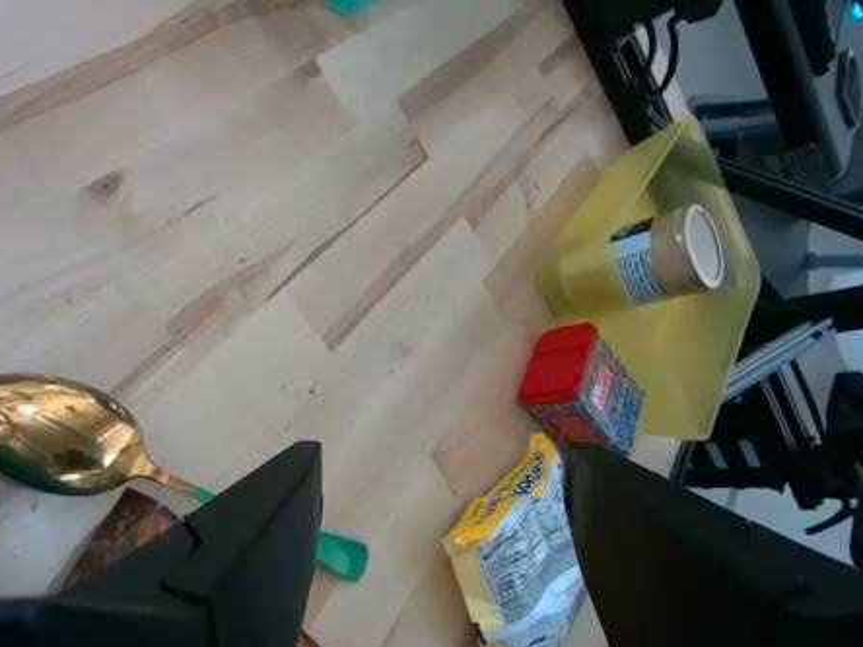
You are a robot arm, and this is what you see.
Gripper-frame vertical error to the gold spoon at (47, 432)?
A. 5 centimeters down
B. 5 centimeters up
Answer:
A.
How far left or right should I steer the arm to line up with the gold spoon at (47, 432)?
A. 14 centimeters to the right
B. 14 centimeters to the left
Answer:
B.
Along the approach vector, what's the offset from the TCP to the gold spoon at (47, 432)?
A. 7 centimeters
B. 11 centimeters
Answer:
B.
